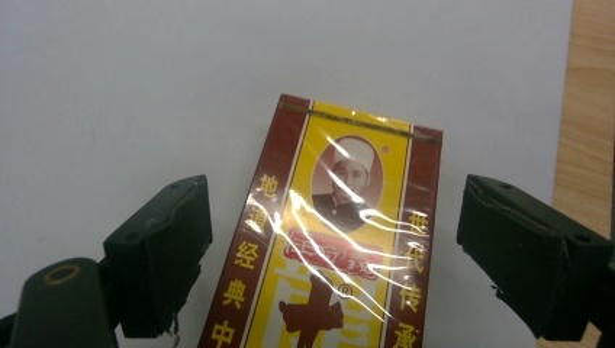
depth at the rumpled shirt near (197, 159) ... not visible
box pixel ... (341, 261)
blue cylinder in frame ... N
